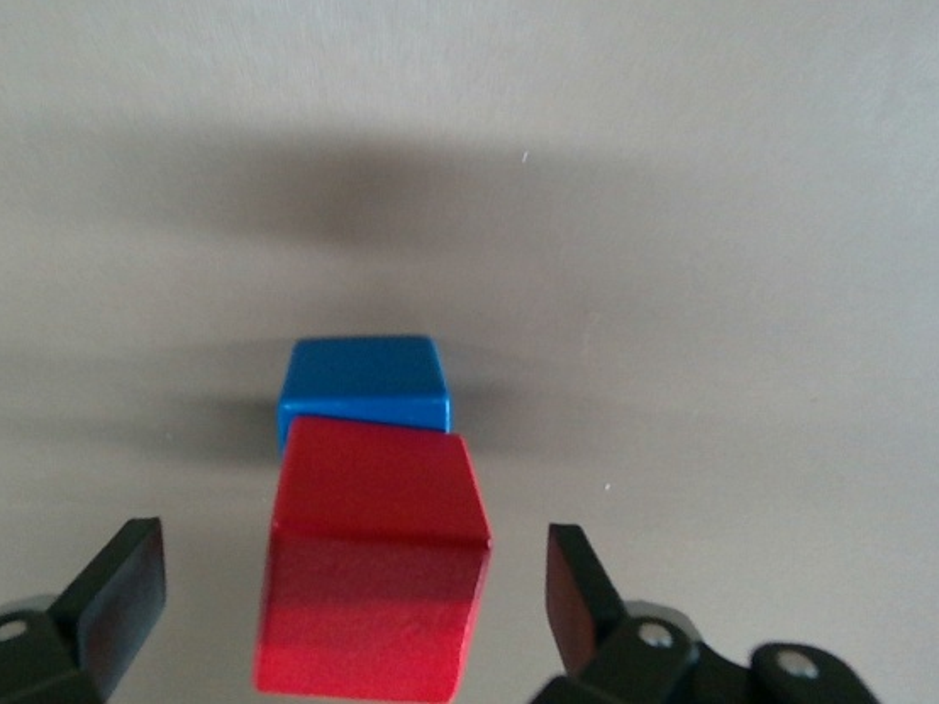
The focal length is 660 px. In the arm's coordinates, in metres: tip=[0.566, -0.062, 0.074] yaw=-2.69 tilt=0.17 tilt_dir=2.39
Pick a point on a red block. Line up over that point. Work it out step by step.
Red block: at (378, 547)
Going straight down, the gripper lands at: (361, 538)
Offset right in the picture ≈ 0.004 m
Offset up in the picture ≈ 0.013 m
Picture right, in the arm's axes = (cos(yaw), sin(yaw)) = (cos(-2.69), sin(-2.69)) = (-0.900, -0.436)
Picture up, in the arm's axes = (-sin(yaw), cos(yaw)) = (0.436, -0.900)
Move = offset right × picture right + offset up × picture up = 0.004 × (-0.900, -0.436) + 0.013 × (0.436, -0.900) = (0.002, -0.013) m
New position = tip + move = (0.566, -0.062) + (0.002, -0.013) = (0.568, -0.075) m
Distance to move = √(0.002² + (-0.013)²) = 0.013 m
Lined up already (within 0.02 m)? 0.013 < 0.02, so yes
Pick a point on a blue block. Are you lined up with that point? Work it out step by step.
Blue block: at (387, 380)
Going straight down, the gripper lands at: (361, 538)
Offset right in the picture ≈ 0.010 m
Offset up in the picture ≈ 0.024 m
Picture right, in the arm's axes = (cos(yaw), sin(yaw)) = (cos(-2.69), sin(-2.69)) = (-0.900, -0.436)
Picture up, in the arm's axes = (-sin(yaw), cos(yaw)) = (0.436, -0.900)
Move = offset right × picture right + offset up × picture up = 0.010 × (-0.900, -0.436) + 0.024 × (0.436, -0.900) = (0.001, -0.026) m
New position = tip + move = (0.566, -0.062) + (0.001, -0.026) = (0.567, -0.088) m
Distance to move = √(0.001² + (-0.026)²) = 0.026 m
Lined up (within 0.02 m)? 0.026 ≥ 0.02, so no
